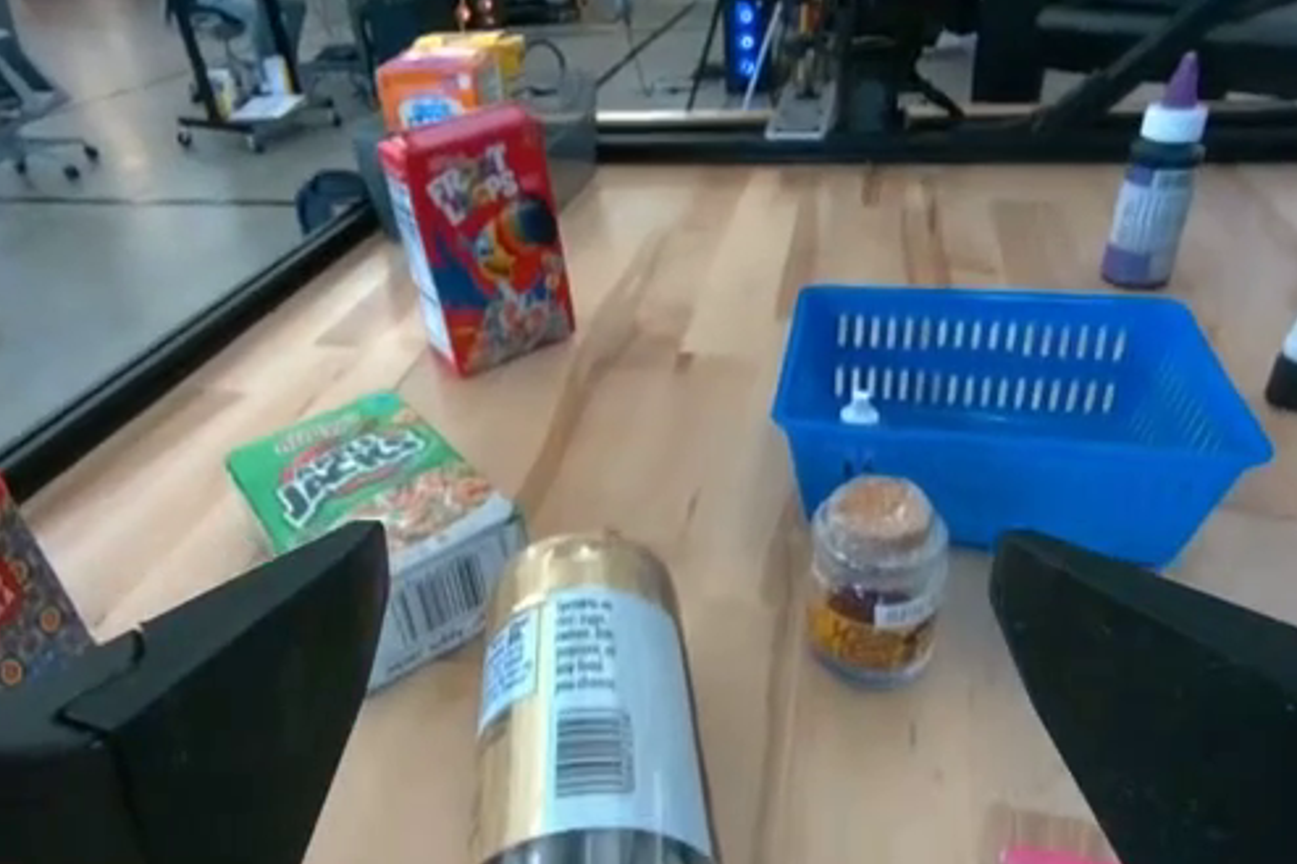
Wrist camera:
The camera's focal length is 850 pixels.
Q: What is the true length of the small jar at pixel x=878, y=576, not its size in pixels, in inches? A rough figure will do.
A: about 3 inches
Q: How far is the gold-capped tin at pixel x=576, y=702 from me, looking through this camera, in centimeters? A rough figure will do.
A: about 23 centimeters
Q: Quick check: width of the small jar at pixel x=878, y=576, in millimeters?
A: about 43 millimeters
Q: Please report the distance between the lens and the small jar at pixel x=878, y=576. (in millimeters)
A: about 283 millimeters
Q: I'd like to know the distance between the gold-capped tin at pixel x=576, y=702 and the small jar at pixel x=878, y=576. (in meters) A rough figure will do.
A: about 0.11 meters
